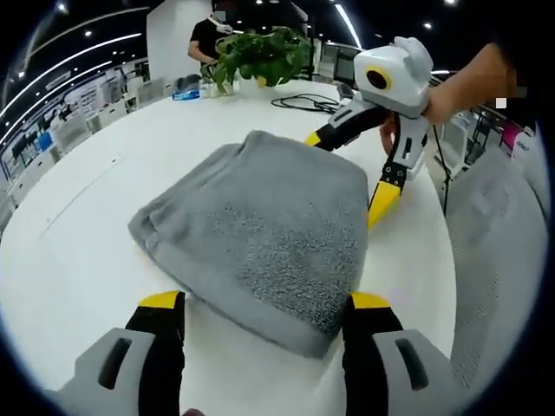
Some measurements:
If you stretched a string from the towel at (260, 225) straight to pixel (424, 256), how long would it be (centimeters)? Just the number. 18.0
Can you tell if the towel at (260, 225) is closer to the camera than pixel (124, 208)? yes
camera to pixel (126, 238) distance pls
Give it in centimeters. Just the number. 15.0
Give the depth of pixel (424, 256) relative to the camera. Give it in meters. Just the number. 0.146
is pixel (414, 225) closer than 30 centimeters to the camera yes
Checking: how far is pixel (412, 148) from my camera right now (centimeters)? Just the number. 13.3
